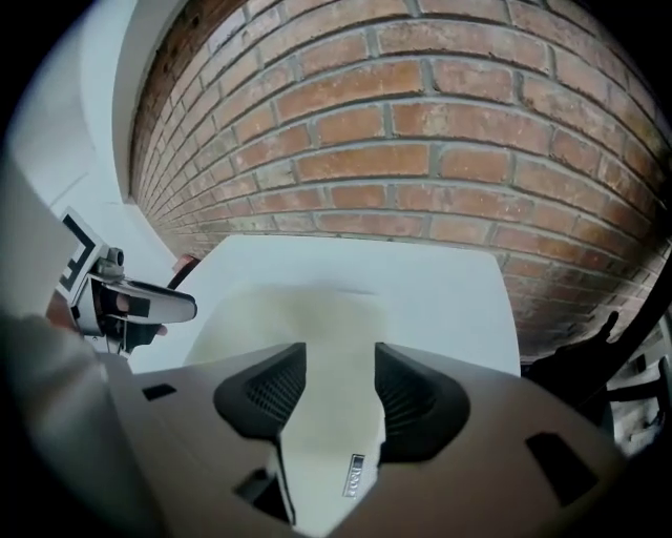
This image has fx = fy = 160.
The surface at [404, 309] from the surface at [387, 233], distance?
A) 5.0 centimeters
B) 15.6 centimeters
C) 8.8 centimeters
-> B) 15.6 centimeters
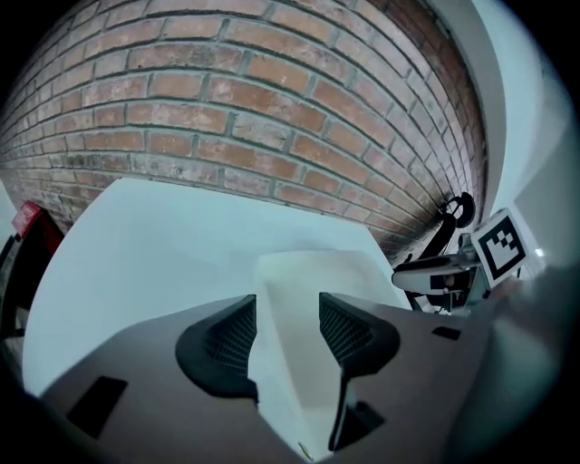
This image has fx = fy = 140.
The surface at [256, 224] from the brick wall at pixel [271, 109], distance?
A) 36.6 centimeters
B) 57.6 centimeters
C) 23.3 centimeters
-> C) 23.3 centimeters
